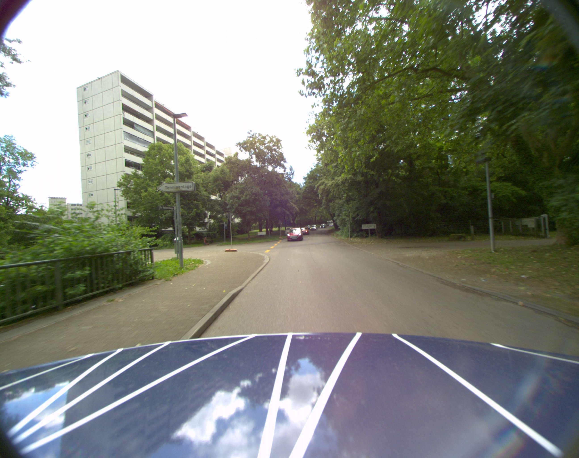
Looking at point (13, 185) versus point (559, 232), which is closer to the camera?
point (559, 232)

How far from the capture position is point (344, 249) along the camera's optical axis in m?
14.2

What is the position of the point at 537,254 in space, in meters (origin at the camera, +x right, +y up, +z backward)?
(9.08, -0.84, -7.47)

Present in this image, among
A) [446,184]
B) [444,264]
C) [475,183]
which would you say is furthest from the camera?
[446,184]

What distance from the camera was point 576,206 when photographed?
3644 mm

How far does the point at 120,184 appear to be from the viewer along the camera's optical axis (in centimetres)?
3744

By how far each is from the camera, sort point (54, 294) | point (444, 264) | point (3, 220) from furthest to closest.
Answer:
point (3, 220) > point (444, 264) > point (54, 294)

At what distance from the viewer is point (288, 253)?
13.7 meters

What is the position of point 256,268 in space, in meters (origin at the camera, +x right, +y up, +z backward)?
(-1.47, -1.58, -8.64)

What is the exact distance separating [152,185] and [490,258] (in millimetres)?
37041

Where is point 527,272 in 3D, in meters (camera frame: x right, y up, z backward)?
(6.62, -1.14, -5.67)

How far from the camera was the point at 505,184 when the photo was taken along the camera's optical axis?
53.2ft

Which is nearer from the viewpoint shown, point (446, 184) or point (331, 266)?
point (331, 266)

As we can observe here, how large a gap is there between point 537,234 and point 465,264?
11684 millimetres

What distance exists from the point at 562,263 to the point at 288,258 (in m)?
9.67

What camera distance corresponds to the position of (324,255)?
1138 centimetres

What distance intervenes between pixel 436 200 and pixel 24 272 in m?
22.9

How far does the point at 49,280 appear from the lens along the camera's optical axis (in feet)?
12.7

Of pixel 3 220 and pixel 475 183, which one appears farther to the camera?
pixel 3 220

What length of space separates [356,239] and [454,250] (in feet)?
33.0

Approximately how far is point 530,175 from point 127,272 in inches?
591

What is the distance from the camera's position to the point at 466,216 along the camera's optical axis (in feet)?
64.6

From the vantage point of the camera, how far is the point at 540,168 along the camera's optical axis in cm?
811
